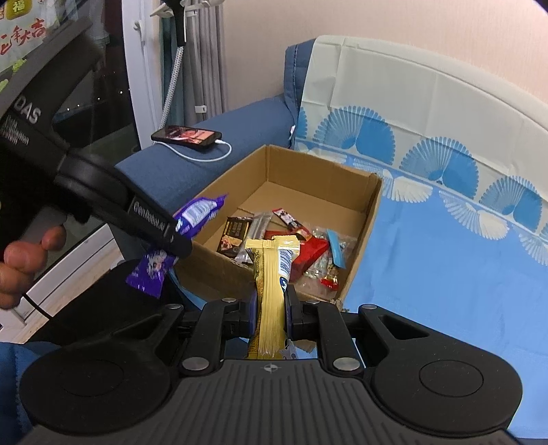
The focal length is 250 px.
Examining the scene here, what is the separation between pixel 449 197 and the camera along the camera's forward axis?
64.4cm

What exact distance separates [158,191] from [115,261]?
0.805 m

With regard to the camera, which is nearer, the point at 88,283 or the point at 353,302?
the point at 353,302

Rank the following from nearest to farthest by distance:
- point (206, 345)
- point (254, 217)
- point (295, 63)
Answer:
point (206, 345) → point (254, 217) → point (295, 63)

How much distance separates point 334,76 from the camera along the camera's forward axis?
2.233ft

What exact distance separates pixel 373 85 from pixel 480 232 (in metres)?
0.528

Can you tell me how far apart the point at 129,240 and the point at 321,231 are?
369 millimetres

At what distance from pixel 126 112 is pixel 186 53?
0.483m

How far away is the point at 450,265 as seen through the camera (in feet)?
1.526

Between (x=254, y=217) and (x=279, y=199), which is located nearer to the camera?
(x=254, y=217)

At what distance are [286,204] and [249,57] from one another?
80.8 centimetres

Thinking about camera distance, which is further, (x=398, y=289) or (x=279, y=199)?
(x=279, y=199)

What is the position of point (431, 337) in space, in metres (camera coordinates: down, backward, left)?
(0.033, -0.062, -0.048)

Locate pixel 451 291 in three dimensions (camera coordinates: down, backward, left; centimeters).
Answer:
(12.8, -41.5, -36.5)

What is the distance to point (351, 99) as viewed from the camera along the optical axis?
69.3 cm

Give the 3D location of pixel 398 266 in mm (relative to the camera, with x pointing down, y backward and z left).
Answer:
(77, -473, -258)

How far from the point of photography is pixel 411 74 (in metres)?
0.568

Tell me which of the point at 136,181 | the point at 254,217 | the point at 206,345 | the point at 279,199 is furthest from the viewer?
the point at 279,199

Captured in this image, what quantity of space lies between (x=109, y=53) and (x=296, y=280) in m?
1.232

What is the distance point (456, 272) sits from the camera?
1.473 ft

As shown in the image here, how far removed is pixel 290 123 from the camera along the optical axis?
0.770 metres

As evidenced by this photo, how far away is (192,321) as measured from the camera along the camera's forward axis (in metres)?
0.086

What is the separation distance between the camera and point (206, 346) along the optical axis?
6.4 cm
